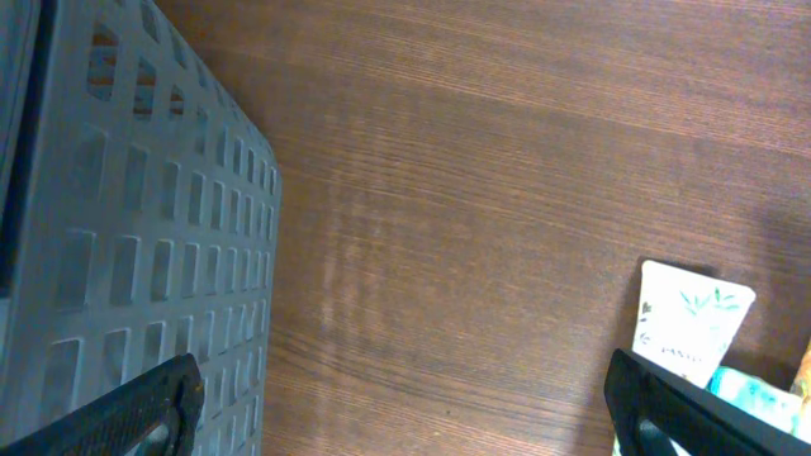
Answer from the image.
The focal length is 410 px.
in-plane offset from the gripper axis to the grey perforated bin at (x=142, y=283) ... left 0.11 m, down 0.02 m
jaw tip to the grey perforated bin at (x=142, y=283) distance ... 0.13 m
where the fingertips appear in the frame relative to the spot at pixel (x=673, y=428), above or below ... above
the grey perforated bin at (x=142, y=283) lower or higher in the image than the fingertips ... higher
